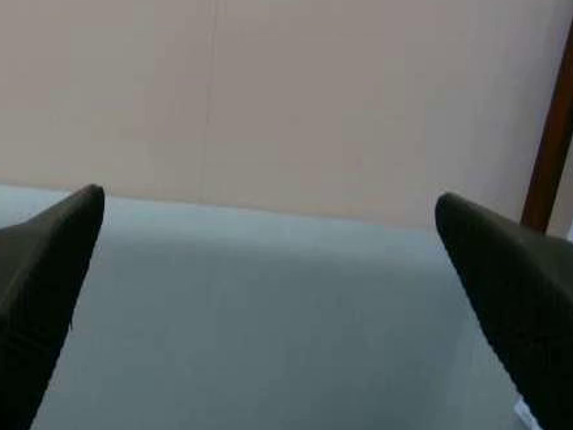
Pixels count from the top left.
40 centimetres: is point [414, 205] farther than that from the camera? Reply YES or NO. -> YES
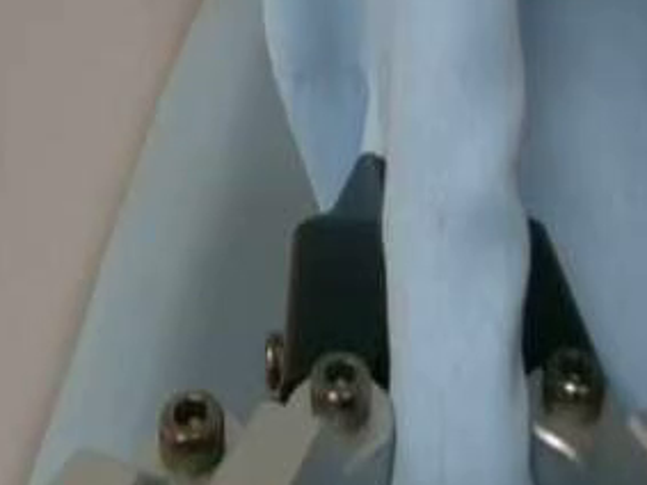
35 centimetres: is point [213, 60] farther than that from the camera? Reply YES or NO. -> YES
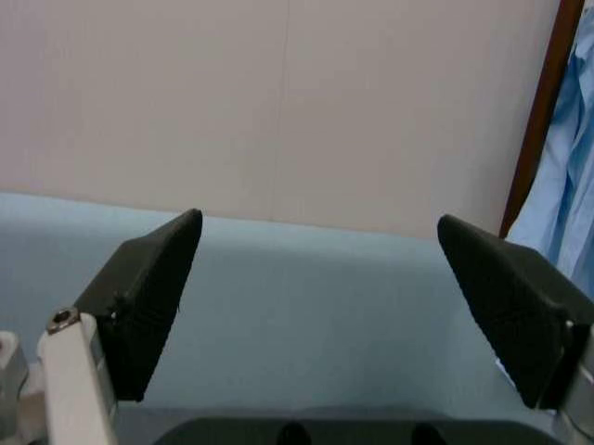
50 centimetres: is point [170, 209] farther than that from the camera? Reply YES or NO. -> YES
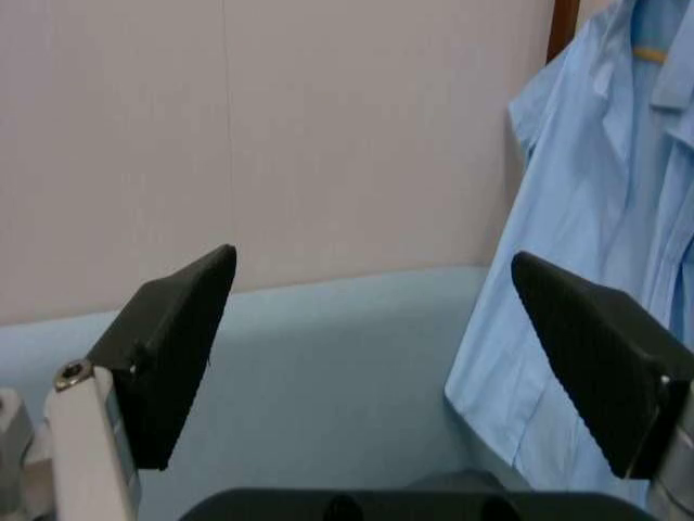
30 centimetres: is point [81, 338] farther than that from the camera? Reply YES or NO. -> YES
